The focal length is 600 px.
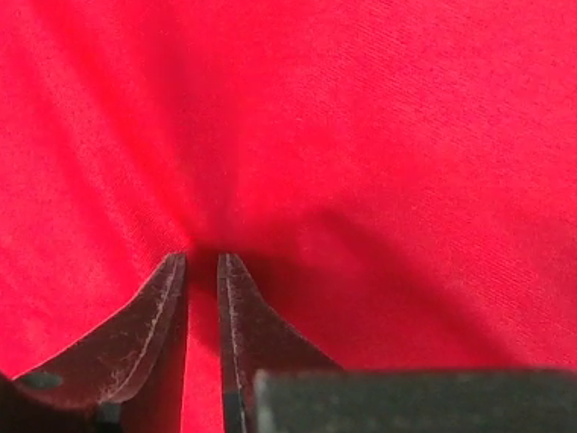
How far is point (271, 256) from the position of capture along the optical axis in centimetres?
14.7

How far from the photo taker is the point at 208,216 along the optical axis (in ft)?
0.488

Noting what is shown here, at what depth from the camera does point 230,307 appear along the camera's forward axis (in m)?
0.107

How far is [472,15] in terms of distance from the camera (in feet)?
0.396

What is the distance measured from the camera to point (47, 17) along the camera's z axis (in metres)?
0.140

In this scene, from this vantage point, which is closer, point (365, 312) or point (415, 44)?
point (415, 44)

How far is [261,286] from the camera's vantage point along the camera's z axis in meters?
0.151

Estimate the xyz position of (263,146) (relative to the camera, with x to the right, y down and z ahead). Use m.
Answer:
(-0.006, -0.016, 0.138)

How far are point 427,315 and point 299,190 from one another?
4.1cm

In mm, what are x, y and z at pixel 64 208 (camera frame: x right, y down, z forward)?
(-62, -2, 159)

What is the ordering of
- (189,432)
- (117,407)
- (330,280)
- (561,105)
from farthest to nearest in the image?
1. (189,432)
2. (330,280)
3. (561,105)
4. (117,407)

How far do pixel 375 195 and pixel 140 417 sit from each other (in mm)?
76

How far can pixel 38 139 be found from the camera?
153mm

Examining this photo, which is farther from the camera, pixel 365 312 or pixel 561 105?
pixel 365 312

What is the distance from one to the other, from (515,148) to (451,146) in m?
0.013

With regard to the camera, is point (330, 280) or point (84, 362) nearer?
point (84, 362)

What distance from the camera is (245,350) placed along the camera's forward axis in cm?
8.7

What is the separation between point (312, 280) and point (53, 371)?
79mm

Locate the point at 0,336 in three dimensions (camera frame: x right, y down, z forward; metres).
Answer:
(-0.089, 0.037, 0.177)

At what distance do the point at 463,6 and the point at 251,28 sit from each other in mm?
44

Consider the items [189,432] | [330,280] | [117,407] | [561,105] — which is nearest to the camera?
[117,407]

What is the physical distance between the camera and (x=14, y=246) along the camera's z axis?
166 millimetres

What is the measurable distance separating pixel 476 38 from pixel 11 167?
121 millimetres
